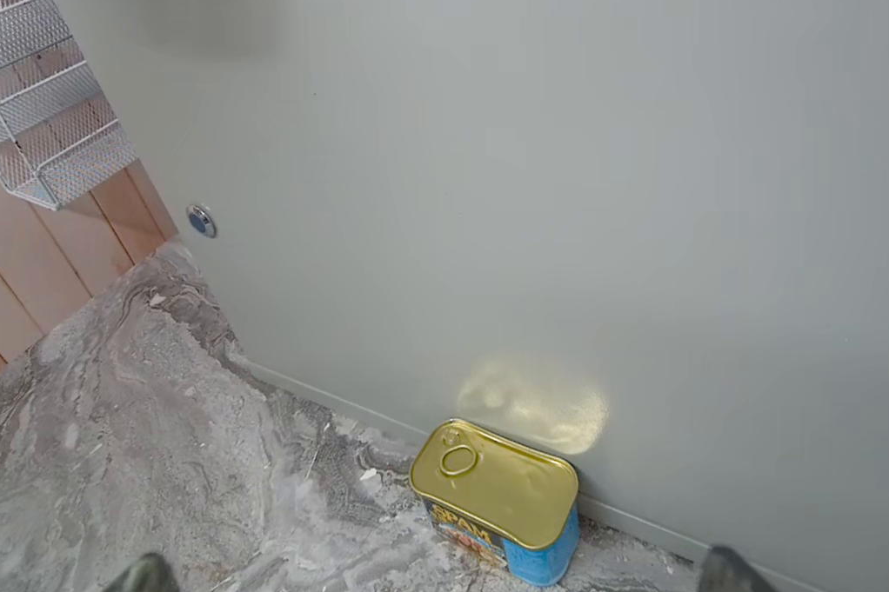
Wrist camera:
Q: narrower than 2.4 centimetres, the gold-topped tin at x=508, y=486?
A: no
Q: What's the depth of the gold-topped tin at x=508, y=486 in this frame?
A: I'd say 34.6 centimetres.
